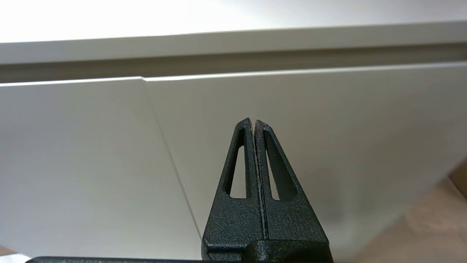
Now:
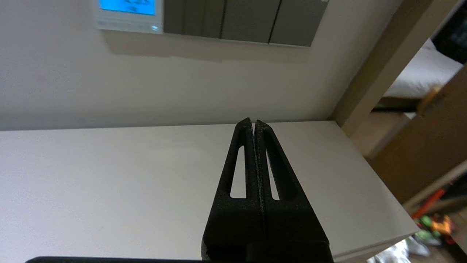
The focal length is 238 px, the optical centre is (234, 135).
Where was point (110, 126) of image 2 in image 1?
out of view
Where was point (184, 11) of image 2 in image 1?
out of view
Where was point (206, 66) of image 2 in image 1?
out of view
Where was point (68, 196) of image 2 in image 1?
out of view
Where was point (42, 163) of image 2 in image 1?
out of view
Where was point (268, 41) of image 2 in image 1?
out of view
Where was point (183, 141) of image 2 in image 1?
out of view
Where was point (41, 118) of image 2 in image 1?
out of view
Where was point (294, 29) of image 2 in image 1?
out of view
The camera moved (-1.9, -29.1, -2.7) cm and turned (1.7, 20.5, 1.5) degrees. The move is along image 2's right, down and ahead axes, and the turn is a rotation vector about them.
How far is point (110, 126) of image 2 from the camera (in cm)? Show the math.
Match in image 1: out of view, so can't triangulate
Estimated depth ~ 42.8 cm
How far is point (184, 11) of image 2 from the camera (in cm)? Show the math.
Match in image 1: out of view, so can't triangulate
Estimated depth ~ 31.5 cm
